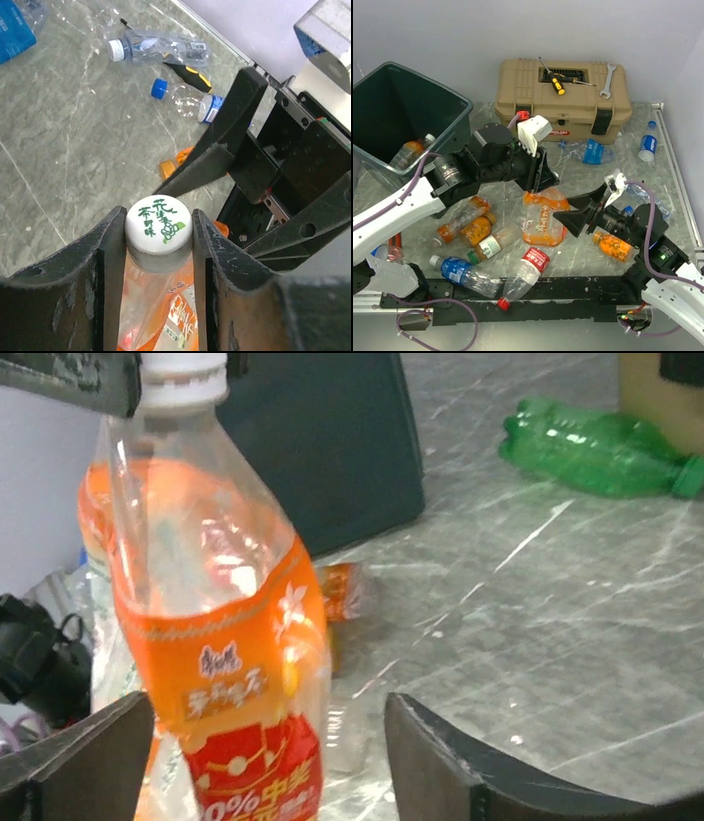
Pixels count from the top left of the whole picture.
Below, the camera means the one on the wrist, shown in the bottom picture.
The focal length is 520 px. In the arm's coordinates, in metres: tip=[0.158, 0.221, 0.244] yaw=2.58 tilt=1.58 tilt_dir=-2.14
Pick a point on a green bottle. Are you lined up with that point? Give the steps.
Green bottle: pixel (600, 456)
Going straight down, the gripper lands at: (270, 704)
Gap right in the image ~ 0.194 m
Gap up in the image ~ 0.306 m
Image right, in the arm's axes = (cos(yaw), sin(yaw)) = (cos(2.58), sin(2.58)) = (-0.846, 0.533)
Image up, in the arm's axes = (-sin(yaw), cos(yaw)) = (-0.533, -0.846)
Move = gap right * image right + gap up * image up = 0.194 * (-0.846, 0.533) + 0.306 * (-0.533, -0.846) = (-0.327, -0.155) m
Target = tip + move = (0.158, 0.221) + (-0.327, -0.155) = (-0.169, 0.066) m
Length of the move = sqrt((-0.327)**2 + (-0.155)**2) = 0.362 m
Lined up (within 0.02 m)? 0.362 >= 0.02, so no
